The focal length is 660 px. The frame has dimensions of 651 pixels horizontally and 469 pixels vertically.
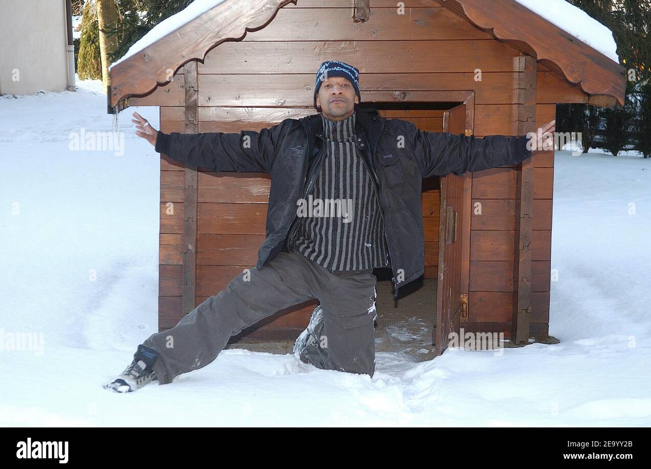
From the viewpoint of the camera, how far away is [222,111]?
16.6ft

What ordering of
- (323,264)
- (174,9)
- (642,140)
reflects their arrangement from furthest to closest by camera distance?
(642,140) → (174,9) → (323,264)

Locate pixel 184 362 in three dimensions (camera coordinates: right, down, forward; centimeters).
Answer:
(-75, 67, 351)

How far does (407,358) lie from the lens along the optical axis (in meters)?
5.14

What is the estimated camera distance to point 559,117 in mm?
14995

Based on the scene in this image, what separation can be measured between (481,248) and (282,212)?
2047 millimetres

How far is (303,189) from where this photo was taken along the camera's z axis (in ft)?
12.5

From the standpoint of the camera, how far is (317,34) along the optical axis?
4.99 meters

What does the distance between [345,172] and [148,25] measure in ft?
25.8

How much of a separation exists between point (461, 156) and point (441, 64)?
4.12ft

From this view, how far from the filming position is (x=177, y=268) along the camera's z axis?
17.0 ft

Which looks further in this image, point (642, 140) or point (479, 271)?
point (642, 140)

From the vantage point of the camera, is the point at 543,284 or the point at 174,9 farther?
the point at 174,9

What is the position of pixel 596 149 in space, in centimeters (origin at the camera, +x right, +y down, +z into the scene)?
(704, -221, 1726)

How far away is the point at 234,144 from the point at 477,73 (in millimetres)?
2102

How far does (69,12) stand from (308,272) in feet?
66.8

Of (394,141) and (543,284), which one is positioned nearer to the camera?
(394,141)

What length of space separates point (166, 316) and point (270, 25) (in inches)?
93.7

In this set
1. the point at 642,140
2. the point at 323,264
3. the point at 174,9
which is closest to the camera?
the point at 323,264

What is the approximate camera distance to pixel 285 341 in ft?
17.5

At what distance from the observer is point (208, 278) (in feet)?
17.1

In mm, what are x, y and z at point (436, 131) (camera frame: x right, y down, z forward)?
(1326, -1234, 7922)

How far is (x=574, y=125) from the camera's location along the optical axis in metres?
15.8
